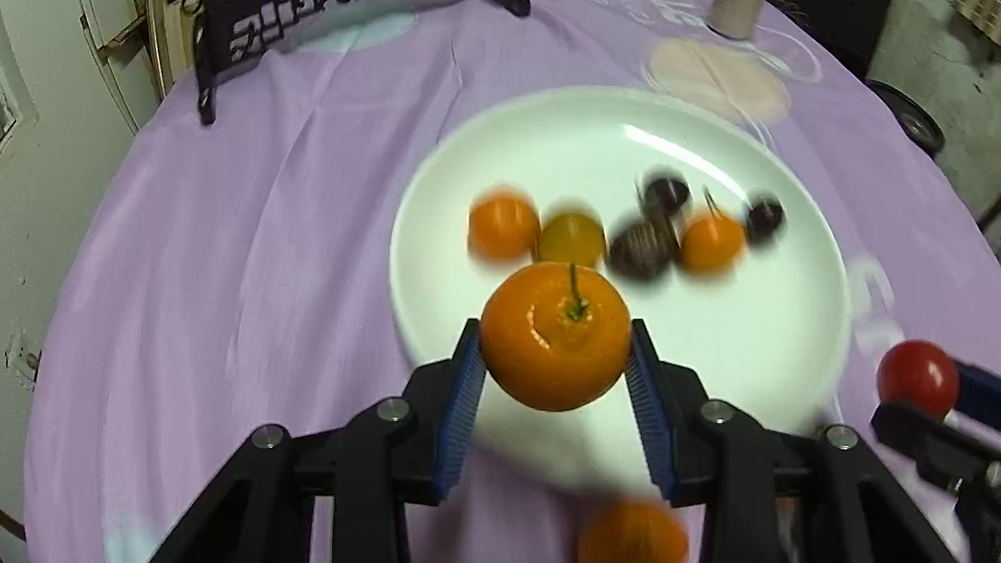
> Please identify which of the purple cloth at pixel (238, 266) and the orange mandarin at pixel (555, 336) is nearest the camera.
orange mandarin
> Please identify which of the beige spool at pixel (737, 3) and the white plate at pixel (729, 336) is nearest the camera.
white plate
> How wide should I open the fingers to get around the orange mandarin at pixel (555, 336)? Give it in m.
0.037
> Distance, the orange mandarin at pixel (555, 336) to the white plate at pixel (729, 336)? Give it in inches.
6.2
